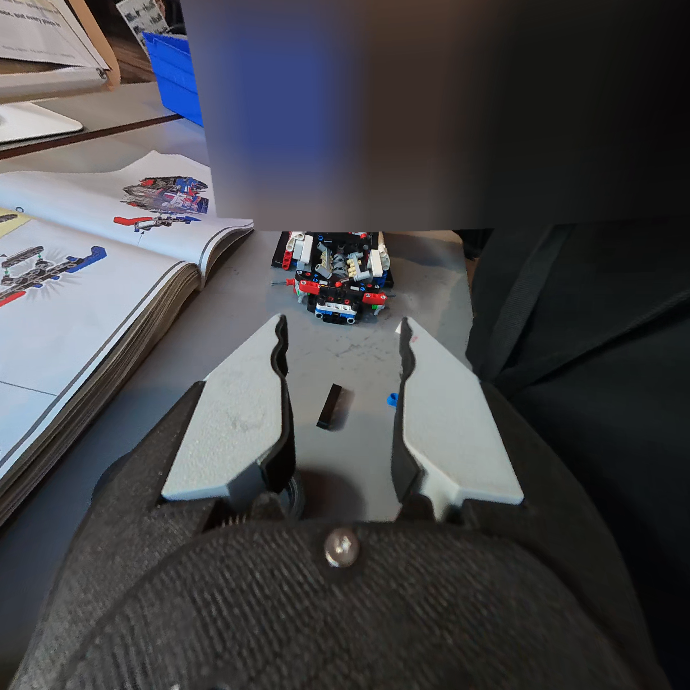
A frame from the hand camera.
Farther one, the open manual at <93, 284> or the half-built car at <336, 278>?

half-built car

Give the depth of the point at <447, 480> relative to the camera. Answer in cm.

6.4

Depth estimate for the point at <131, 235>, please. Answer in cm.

25.7

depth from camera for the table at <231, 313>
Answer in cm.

26.3

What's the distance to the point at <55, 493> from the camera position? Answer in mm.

150

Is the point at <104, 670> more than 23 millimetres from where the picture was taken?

Yes.

